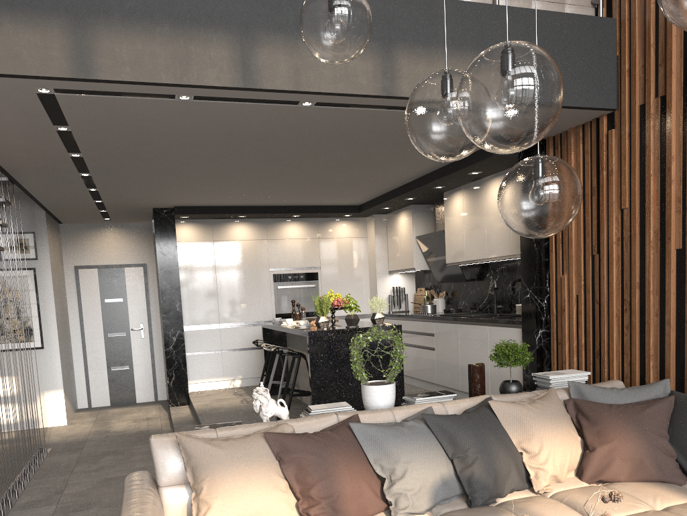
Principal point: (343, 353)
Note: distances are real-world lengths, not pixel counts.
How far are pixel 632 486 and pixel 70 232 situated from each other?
7898 mm

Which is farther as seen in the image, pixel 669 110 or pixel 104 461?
pixel 104 461

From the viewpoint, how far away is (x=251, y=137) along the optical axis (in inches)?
171

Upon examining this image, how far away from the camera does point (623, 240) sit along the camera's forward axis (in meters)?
4.17

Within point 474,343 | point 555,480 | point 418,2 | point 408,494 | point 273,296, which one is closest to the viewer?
point 408,494

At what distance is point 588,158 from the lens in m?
4.41

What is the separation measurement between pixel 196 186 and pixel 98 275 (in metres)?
3.16

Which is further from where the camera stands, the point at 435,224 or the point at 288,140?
the point at 435,224

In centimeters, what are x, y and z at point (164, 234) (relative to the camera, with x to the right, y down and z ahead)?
(-225, -150, 739)

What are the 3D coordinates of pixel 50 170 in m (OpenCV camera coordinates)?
(-2.52, -1.57, 5.06)

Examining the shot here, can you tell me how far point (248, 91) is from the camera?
133 inches

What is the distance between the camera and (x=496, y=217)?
574 centimetres

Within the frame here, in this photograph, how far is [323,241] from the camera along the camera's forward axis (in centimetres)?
838

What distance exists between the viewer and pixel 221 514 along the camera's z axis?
2634 mm

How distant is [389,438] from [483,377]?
1.13m

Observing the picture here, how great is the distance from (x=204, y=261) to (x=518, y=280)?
4.11m

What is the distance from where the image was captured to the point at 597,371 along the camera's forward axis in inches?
178

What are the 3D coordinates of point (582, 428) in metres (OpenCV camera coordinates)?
(1.36, 0.42, 3.33)

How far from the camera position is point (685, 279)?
3.71 m

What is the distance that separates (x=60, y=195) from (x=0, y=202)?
1130 millimetres

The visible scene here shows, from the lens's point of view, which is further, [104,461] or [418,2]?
[104,461]

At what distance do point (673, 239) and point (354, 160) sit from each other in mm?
2707

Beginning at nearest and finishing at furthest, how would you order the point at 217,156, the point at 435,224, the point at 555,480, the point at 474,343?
the point at 555,480
the point at 217,156
the point at 474,343
the point at 435,224
